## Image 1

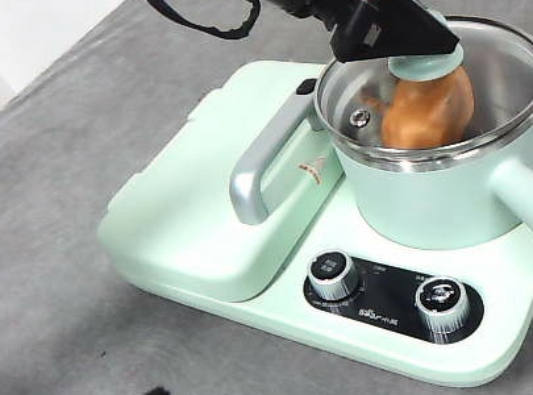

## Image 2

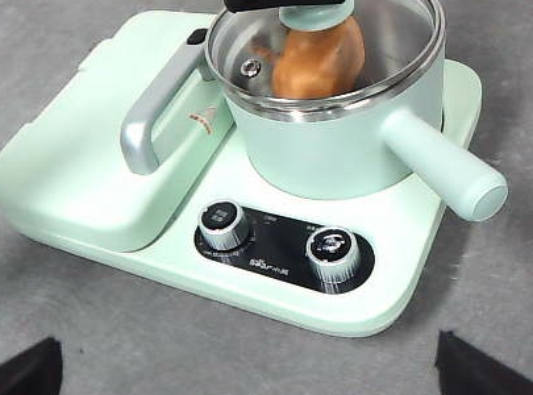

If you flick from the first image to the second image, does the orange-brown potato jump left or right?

left

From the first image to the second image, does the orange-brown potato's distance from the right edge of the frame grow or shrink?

grow

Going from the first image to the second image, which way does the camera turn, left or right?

right

